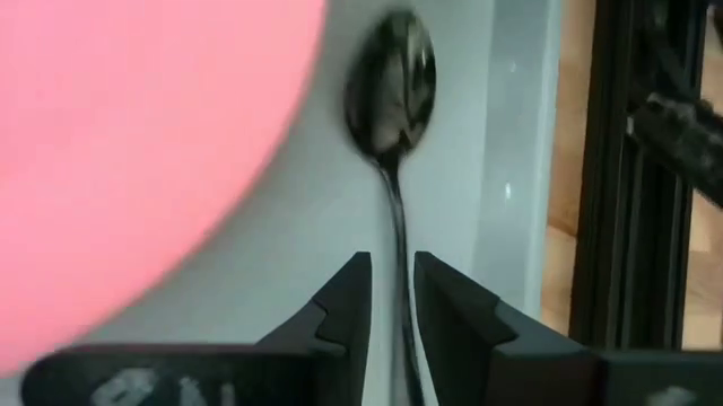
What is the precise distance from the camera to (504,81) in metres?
0.149

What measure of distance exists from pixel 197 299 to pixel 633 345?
22.4cm

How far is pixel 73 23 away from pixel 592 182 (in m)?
0.224

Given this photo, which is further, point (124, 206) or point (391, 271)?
point (391, 271)

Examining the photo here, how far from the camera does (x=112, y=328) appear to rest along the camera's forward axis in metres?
0.110

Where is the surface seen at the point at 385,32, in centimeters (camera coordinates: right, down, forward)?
(0.9, -6.1, 13.2)

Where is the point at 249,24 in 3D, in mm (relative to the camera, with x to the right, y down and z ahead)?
(-31, -50, 102)

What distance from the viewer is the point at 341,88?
0.433 feet

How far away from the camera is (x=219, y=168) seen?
0.102 metres

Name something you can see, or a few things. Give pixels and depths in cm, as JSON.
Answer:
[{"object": "dark spoon", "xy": [391, 84], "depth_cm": 13.4}, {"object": "plate", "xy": [134, 147], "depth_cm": 9.6}]

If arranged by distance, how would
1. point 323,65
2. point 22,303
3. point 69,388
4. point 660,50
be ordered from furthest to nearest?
point 660,50, point 323,65, point 22,303, point 69,388

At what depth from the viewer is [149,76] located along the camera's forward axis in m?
0.099

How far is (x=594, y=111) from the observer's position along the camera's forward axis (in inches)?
7.63

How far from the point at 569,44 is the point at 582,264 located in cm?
11.6

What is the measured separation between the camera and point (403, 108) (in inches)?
5.42

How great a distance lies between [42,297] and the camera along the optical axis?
86 millimetres

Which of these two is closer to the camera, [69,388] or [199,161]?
[69,388]

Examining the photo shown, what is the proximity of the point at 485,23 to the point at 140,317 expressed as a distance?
0.163 meters
